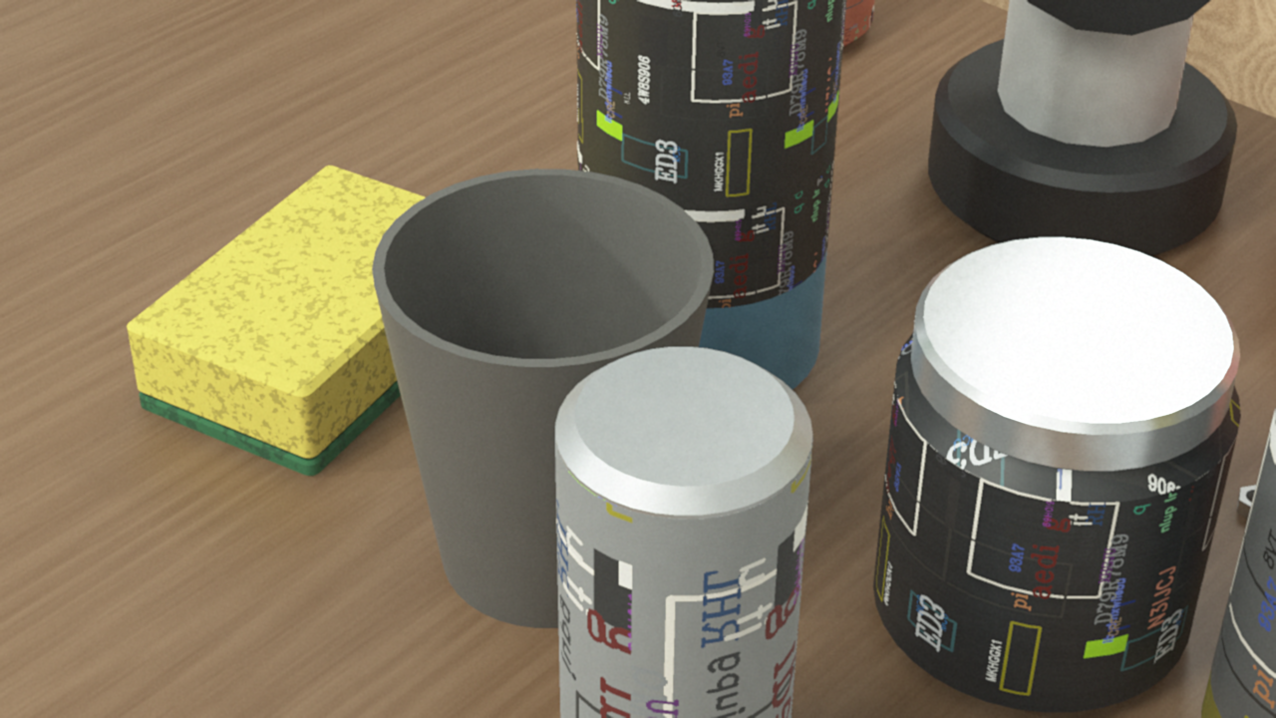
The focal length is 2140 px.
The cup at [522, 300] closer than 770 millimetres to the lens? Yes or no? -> Yes.
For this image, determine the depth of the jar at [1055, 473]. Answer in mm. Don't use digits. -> Five hundred four millimetres.
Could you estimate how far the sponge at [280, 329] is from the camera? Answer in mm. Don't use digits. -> Six hundred twenty-seven millimetres.
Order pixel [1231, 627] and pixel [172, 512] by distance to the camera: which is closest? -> Pixel [1231, 627].
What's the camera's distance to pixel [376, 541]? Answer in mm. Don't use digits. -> Six hundred four millimetres.
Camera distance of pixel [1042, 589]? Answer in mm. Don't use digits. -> Five hundred twenty-one millimetres.
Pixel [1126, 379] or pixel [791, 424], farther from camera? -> Pixel [1126, 379].
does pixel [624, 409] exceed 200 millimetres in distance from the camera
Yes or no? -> Yes.
